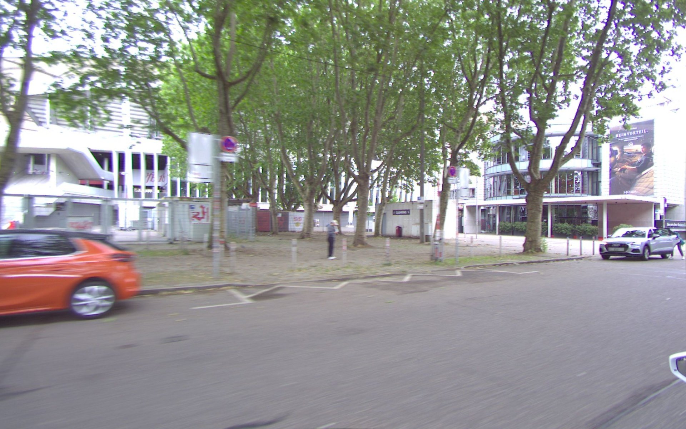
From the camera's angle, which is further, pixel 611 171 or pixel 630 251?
pixel 611 171

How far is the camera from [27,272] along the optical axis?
533 cm

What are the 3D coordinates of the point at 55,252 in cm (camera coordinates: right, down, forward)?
(-457, 54, 554)

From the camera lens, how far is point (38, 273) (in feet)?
17.7

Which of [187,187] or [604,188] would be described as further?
[187,187]

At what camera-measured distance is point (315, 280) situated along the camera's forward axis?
945 centimetres

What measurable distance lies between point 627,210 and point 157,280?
51610mm

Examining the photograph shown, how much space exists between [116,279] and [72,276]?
0.60 m

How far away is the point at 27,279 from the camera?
5.33m

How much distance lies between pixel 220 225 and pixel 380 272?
948 centimetres

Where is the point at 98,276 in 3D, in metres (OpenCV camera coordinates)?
(-4.20, 0.97, 5.97)

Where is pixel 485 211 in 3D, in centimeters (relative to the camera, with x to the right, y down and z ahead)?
(2216, -86, 5578)

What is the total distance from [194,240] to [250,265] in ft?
40.1

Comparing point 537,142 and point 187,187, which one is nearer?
point 537,142

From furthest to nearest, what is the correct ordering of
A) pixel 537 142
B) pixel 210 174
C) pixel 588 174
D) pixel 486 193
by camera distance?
1. pixel 486 193
2. pixel 588 174
3. pixel 537 142
4. pixel 210 174

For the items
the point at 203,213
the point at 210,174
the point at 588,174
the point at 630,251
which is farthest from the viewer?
the point at 588,174

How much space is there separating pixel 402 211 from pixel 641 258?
68.5ft

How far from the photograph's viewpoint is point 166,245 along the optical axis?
58.4ft

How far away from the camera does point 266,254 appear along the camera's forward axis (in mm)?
15131

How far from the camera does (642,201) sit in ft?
135

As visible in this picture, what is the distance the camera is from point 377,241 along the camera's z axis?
24.2 meters

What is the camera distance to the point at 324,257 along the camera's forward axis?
14.4 m

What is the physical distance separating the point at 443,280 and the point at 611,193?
36.9 meters
